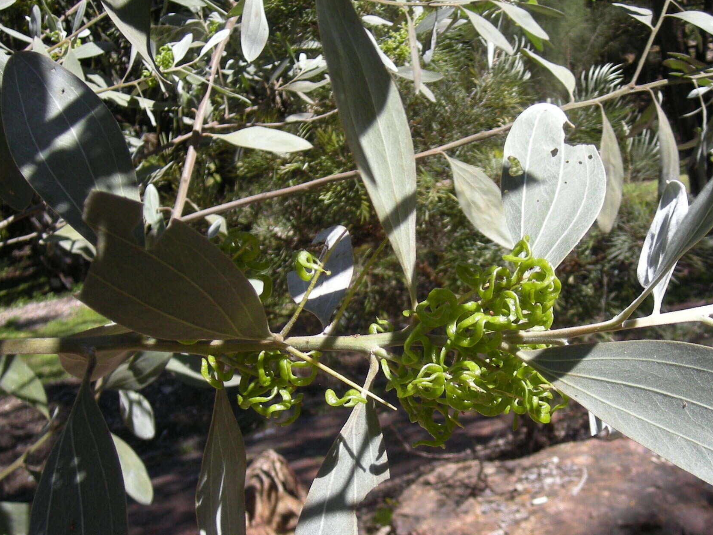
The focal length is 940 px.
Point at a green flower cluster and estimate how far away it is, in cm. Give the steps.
Location: (477, 348)
Edge pixels: (415, 421), (546, 261)
Size in pixels = sqrt((546 - 415)^2 + (421 - 261)^2) = 207 px
True size ≈ 8.2 cm
Distance = focal length * true size / size in pixels = 940 * 8.2 / 207 = 37.2 cm
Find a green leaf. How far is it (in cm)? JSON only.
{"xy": [370, 116], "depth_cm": 35.0}
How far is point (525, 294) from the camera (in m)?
0.37
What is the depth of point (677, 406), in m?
0.35
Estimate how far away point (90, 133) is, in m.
0.39
